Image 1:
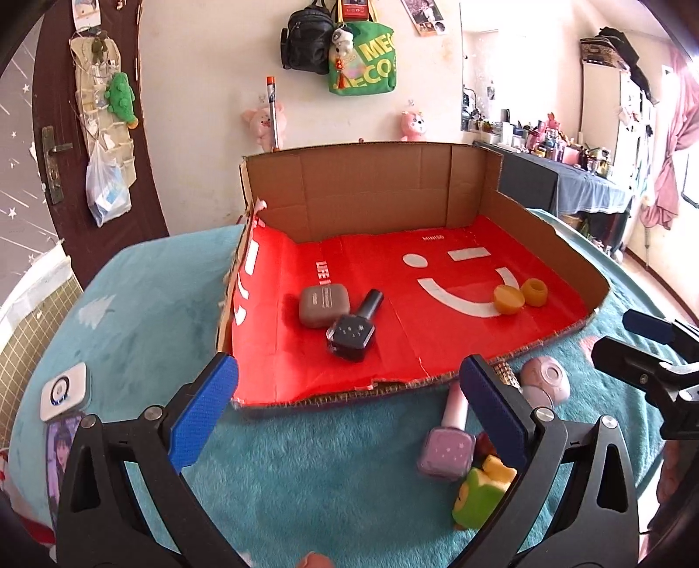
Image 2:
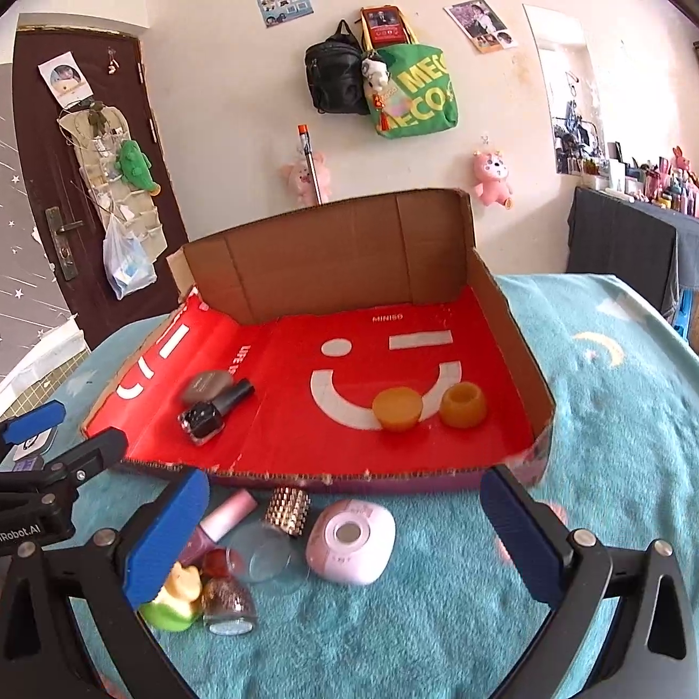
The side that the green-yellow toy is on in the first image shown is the right.
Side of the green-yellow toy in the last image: left.
